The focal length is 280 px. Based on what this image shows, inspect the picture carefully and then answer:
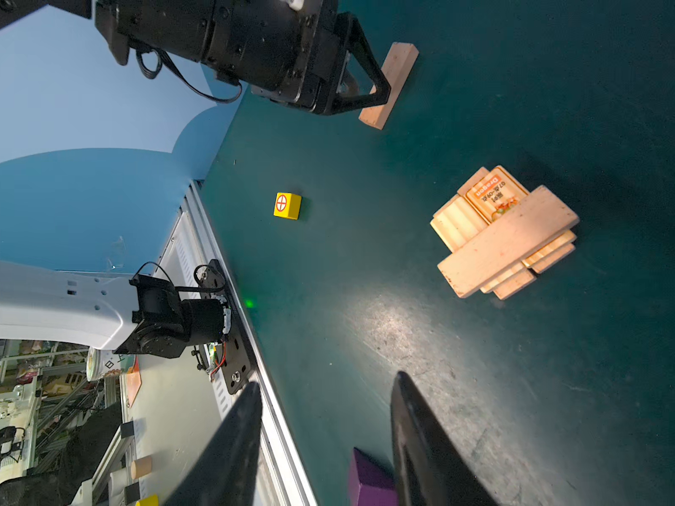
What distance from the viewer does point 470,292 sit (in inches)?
7.55

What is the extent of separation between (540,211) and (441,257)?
0.085 m

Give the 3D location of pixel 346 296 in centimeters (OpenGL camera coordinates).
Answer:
(0.9, -4.1, -30.4)

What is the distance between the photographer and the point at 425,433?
74mm

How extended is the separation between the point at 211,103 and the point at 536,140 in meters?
0.517

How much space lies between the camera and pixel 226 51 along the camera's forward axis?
16.2cm

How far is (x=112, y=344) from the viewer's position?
300mm

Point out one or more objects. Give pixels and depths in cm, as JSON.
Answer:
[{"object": "orange-printed plank", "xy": [492, 194], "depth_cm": 19.9}]

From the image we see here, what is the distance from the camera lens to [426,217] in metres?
0.256

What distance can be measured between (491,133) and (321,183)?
7.09 inches

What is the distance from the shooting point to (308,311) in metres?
0.338

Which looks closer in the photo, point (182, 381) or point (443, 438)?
point (443, 438)

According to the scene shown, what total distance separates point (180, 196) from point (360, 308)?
0.515 meters

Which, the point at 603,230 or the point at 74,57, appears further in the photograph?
the point at 74,57

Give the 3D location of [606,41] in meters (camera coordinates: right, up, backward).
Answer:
(0.173, 0.129, -0.189)

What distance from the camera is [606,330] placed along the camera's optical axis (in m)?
0.184

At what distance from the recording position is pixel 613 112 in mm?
186

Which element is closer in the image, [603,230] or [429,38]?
[603,230]
